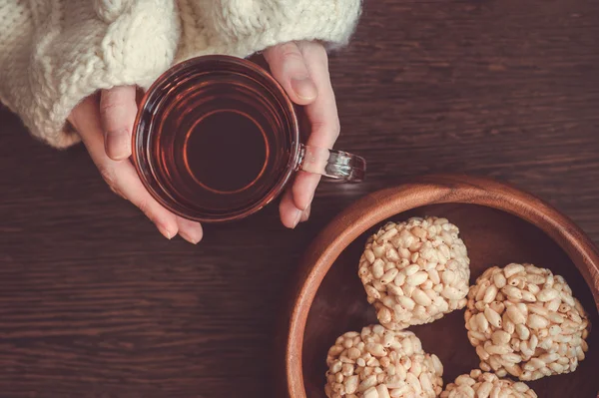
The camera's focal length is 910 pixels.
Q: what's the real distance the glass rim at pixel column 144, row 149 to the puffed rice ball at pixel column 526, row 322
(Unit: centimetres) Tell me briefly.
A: Just about 21.2cm.
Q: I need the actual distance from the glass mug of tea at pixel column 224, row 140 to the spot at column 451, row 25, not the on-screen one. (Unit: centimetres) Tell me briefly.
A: approx 14.7cm
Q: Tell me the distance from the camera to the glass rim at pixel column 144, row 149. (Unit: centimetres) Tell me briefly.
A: About 45.1cm from the camera.
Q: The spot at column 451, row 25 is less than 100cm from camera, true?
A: yes
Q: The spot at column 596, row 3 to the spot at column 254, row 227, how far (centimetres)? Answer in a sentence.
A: It comes to 23.2cm.
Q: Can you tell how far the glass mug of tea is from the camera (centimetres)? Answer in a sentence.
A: Its depth is about 48.7cm.
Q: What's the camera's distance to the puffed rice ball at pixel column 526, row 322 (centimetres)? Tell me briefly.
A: Roughly 46.3cm.
